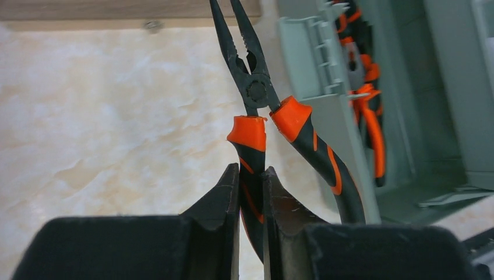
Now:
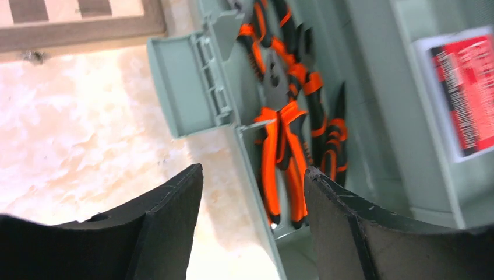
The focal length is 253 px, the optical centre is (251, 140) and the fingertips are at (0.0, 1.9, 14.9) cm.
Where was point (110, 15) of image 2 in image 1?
out of view
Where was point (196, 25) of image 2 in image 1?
[282, 13]
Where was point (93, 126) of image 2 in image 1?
[195, 92]
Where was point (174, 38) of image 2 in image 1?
[292, 20]
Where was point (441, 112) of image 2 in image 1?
out of view
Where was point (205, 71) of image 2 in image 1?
[321, 49]
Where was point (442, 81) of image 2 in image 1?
out of view
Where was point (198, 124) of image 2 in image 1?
[308, 92]
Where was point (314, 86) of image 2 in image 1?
[374, 74]
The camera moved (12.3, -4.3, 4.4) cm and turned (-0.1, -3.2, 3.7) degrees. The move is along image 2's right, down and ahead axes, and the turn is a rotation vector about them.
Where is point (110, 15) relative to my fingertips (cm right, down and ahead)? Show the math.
Match in image 1: out of view, so can't triangulate
Depth by eye ~ 27.8 cm
Right of the camera ~ -15.7 cm
Down from the camera ~ -13.9 cm
From the fingertips = (right, down, depth) - fingertips = (-15.7, -13.9, 27.8) - (0.0, 1.9, 14.9) = (-15.7, -15.8, 12.9) cm
If I closed now, would that point be between the fingertips? no
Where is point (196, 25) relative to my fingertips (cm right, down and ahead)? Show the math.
Match in image 1: (282, 13)
Lens distortion: small
Corrected for the turn = (282, 13) rotated by (0.1, 3.2, -3.7) degrees = (288, 9)
Disparity in x = 288 - 196 = 92 px
Pixels from centre = 288 - 251 = 37 px
Depth = (focal length * move right - pixels from centre * move ahead) / disparity = (253 * 12.3 - 37 * 4.4) / 92 = (3111.9 - 162.8) / 92 = 2949.1 / 92 = 32.1 cm
Right of the camera = (x - centre x) * depth / focal length = (196 - 251) * 32.1 / 253 = -7.0 cm
Down from the camera = (y - centre y) * depth / focal length = (25 - 140) * 32.1 / 253 = -14.6 cm
From the fingertips = (right, down, depth) - fingertips = (-7.0, -14.6, 32.1) - (0.0, 1.9, 14.9) = (-7.0, -16.5, 17.2) cm
If I closed now, would that point be between the fingertips? no
